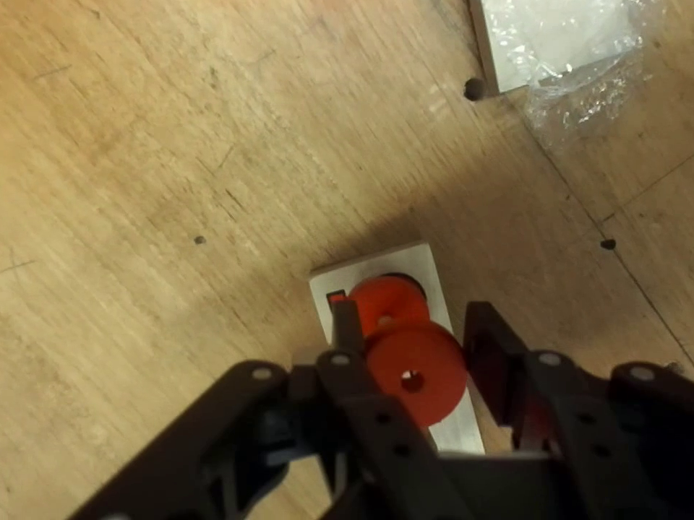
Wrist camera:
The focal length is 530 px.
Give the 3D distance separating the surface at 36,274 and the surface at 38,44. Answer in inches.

3.8 in

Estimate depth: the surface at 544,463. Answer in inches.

3.8 in

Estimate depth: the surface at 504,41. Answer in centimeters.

19.9 cm

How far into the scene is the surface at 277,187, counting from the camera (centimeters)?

22.8 cm

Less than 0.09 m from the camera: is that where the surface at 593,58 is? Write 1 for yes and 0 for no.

0

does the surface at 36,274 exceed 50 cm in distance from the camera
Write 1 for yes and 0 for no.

0

